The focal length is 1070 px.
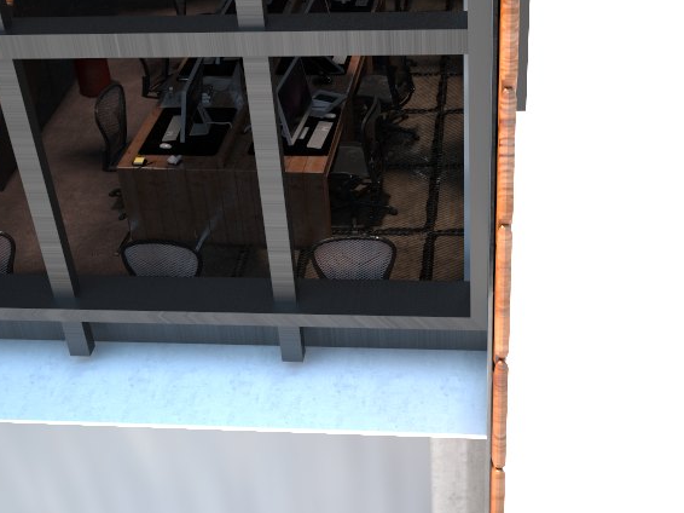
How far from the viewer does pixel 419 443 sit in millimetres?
3635

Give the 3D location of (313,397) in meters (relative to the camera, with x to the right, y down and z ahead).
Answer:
(-0.08, 0.39, 2.94)

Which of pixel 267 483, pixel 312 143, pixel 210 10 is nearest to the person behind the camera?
pixel 267 483

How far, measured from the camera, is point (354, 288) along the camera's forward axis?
115 inches

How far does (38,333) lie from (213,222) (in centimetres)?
586

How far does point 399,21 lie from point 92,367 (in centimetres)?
139

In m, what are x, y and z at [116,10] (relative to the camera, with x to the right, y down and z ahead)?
(-2.86, -3.13, 13.60)

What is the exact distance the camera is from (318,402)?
9.60 feet

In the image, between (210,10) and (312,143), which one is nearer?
(312,143)

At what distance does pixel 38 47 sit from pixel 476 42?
1019 mm

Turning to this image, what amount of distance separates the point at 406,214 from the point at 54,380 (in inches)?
255

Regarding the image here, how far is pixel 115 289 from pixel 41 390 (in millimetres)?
361

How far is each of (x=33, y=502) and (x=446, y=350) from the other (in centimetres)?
188

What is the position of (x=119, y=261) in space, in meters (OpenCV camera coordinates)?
(-1.88, 0.04, 9.05)

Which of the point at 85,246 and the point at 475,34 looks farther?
the point at 85,246

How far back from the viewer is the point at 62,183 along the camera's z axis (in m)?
10.2

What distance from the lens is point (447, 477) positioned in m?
3.72

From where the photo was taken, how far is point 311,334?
3.09 meters

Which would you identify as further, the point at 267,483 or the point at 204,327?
the point at 267,483

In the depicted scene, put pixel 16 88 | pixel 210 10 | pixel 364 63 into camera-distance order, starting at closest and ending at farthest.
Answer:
pixel 16 88, pixel 364 63, pixel 210 10

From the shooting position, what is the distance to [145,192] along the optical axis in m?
8.98

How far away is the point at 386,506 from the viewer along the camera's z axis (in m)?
3.84

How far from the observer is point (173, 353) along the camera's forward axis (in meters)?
3.13
